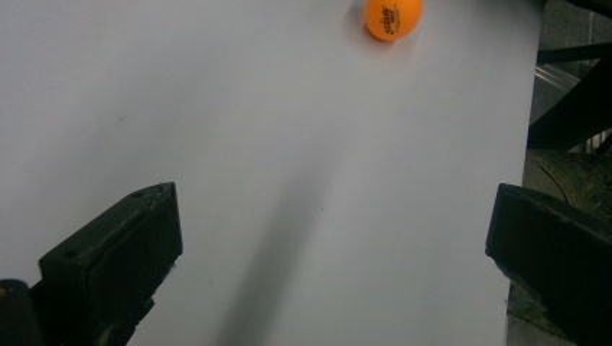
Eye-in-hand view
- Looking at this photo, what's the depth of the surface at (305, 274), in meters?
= 0.176
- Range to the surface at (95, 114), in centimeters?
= 17.9
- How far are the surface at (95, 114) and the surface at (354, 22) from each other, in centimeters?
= 18.9
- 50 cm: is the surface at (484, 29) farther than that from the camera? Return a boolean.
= false
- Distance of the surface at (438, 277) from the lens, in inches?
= 7.6
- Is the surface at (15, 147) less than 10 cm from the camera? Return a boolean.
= false
